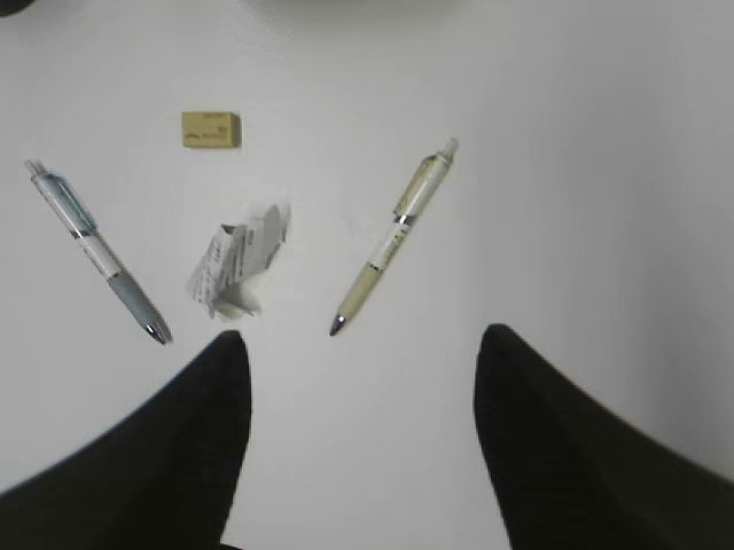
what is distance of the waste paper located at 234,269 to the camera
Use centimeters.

around 34.6cm

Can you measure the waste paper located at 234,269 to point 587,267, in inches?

around 8.7in

